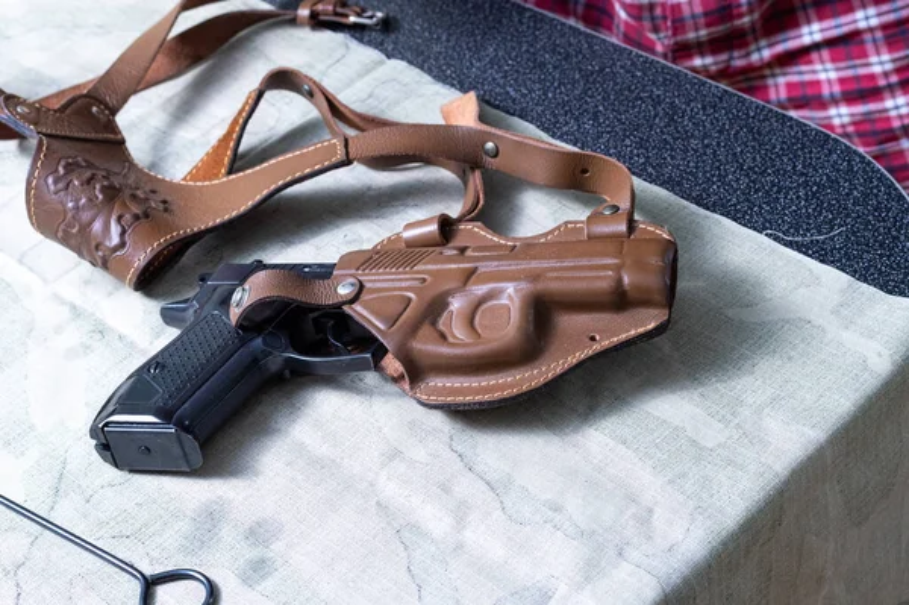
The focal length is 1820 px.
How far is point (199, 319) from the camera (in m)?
0.706
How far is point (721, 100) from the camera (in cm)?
82.2
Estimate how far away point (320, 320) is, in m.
0.706
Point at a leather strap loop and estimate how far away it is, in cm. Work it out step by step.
Location: (290, 293)
Endpoints: (234, 299), (359, 285)
Apparent size = √((359 − 234)² + (299 − 285)²) = 126 px
Actual size ≈ 4.8 cm
Depth = focal length × actual size ÷ apparent size = 1820 × 4.8 ÷ 126 = 69.3 cm
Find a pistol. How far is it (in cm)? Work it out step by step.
Location: (387, 328)
Endpoints: (96, 419), (673, 269)
Apparent size = √((673 − 96)² + (419 − 269)²) = 596 px
Actual size ≈ 22.4 cm
Depth = focal length × actual size ÷ apparent size = 1820 × 22.4 ÷ 596 = 68.4 cm
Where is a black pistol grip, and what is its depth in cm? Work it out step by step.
Location: (181, 396)
Endpoints: (106, 460), (256, 334)
Apparent size = √((256 − 106)² + (460 − 334)²) = 196 px
Actual size ≈ 7.3 cm
Depth = focal length × actual size ÷ apparent size = 1820 × 7.3 ÷ 196 = 67.8 cm
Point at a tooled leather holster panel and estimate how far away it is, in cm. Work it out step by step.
Location: (508, 307)
Endpoints: (353, 316), (671, 285)
Apparent size = √((671 − 353)² + (316 − 285)²) = 320 px
Actual size ≈ 11.9 cm
Depth = focal length × actual size ÷ apparent size = 1820 × 11.9 ÷ 320 = 67.7 cm
